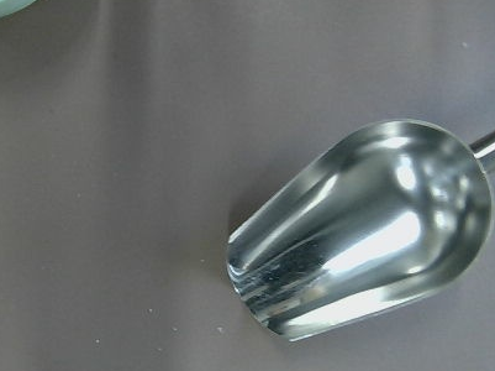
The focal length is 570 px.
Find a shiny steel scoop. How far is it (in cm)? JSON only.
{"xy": [386, 217], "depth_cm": 31.3}
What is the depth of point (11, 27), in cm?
35.5
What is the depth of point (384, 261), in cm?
31.3
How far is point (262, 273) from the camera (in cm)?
32.8
